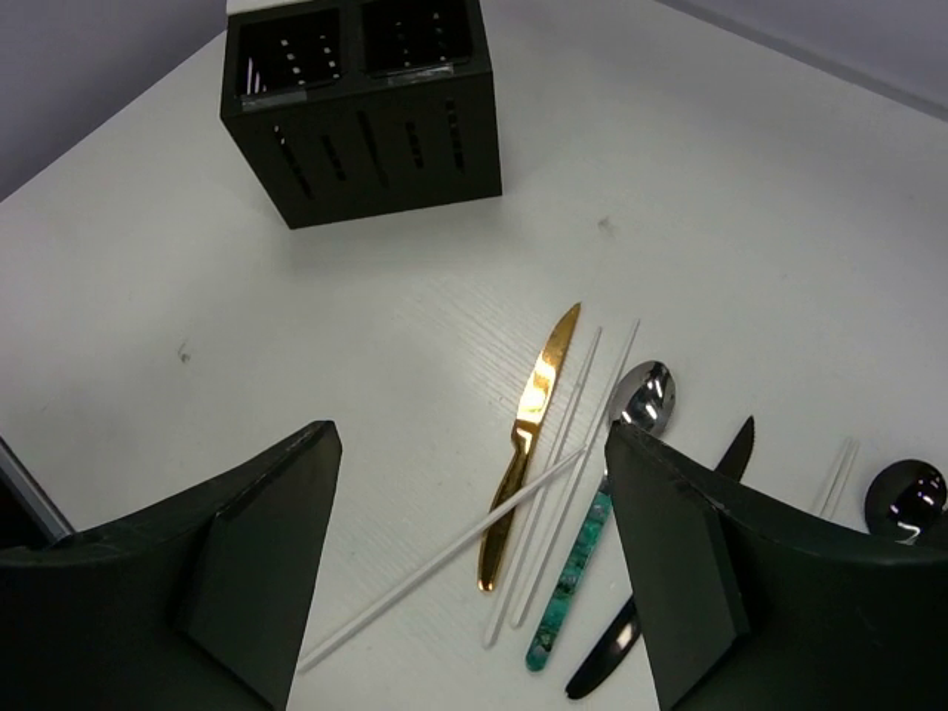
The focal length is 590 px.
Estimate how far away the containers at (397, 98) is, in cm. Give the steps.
Actual size ≈ 18.5 cm
Edges: (224, 126), (493, 83)
Apparent size = √((493 - 224)² + (126 - 83)²) = 272 px
Distance = focal length · actual size / apparent size = 590 · 18.5 / 272 = 40.1 cm
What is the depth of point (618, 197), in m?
0.49
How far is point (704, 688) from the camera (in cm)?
8.5
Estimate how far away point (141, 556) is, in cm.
6.5
